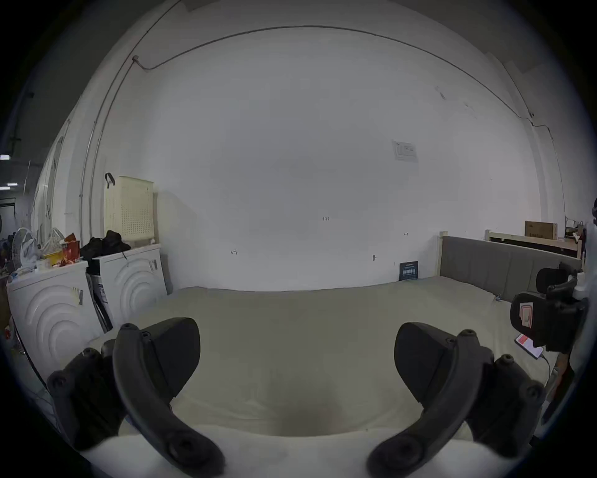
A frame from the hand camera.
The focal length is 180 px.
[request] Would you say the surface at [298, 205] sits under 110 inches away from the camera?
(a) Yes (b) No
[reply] a
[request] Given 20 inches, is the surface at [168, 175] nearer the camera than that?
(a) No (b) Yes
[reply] a
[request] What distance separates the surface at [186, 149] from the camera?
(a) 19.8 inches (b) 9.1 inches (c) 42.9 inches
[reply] c
